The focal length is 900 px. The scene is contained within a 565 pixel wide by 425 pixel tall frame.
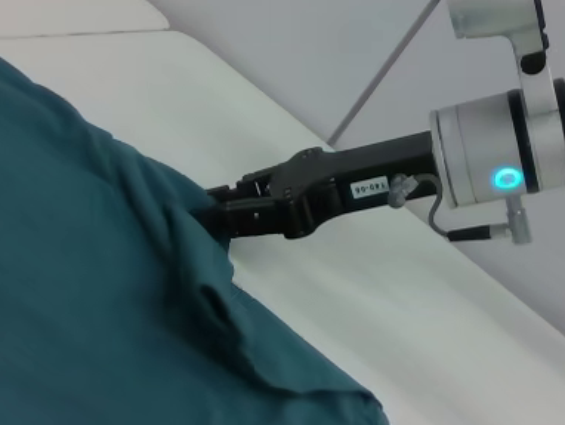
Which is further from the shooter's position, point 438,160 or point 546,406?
point 546,406

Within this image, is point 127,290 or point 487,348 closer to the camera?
point 127,290

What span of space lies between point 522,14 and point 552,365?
37.2 cm

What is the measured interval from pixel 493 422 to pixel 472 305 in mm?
154

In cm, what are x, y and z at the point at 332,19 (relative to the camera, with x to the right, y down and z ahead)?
(4.3, -17.0, 80.0)

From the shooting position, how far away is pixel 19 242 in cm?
42.7

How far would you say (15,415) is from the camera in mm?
338

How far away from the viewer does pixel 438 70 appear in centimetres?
77.7

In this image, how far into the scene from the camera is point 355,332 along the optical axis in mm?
562

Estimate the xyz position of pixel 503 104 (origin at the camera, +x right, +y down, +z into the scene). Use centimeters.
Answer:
(11.2, -5.5, 46.6)

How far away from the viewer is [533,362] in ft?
2.28

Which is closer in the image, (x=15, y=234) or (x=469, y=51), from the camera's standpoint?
(x=15, y=234)

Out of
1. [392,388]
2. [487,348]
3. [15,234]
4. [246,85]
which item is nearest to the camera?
[15,234]

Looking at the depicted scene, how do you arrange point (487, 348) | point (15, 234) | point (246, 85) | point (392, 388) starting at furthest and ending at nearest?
point (246, 85) > point (487, 348) > point (392, 388) > point (15, 234)

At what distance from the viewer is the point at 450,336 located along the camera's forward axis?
640 millimetres

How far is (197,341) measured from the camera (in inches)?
17.61

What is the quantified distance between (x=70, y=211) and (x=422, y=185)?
0.624ft

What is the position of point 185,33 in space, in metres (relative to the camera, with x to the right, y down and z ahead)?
(-0.092, -0.171, 0.859)

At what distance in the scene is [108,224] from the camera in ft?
1.59

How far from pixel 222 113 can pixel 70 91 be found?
0.541 feet

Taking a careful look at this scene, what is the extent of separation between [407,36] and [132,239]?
0.38 m

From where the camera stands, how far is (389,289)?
2.116 feet

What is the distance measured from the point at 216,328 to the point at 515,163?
172 mm
